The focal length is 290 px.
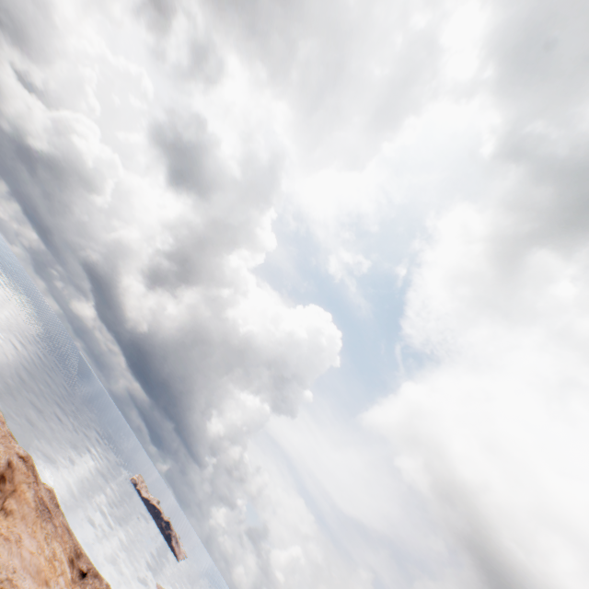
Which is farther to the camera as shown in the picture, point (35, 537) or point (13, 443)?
point (13, 443)

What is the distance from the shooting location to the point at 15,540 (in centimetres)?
2270

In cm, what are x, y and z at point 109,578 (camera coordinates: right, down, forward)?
(-3963, 6068, 6294)

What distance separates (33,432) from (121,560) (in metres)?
40.1

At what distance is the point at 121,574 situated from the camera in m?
69.8

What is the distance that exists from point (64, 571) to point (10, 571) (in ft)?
32.8

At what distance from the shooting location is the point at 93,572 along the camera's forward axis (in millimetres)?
36375

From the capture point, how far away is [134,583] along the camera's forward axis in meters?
74.8

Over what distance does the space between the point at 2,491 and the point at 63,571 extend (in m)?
10.9

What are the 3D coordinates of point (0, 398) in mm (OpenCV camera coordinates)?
(-64462, 22900, 64562)

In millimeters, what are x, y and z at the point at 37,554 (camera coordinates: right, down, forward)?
(-21222, 21450, 24297)

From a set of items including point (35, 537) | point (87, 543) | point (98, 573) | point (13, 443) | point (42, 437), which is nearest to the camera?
point (35, 537)

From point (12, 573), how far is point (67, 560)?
1310 centimetres

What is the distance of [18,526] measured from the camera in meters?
24.1

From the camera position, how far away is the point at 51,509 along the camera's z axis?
32000 mm

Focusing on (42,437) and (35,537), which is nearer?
(35,537)

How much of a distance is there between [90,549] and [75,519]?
703 centimetres

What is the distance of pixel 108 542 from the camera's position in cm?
7400

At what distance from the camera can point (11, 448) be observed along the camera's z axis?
25.8 meters

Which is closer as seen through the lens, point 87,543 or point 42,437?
point 87,543

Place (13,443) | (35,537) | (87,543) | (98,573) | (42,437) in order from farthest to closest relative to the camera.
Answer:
(42,437), (87,543), (98,573), (13,443), (35,537)

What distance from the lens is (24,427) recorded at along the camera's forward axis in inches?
2657

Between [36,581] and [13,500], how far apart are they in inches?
250
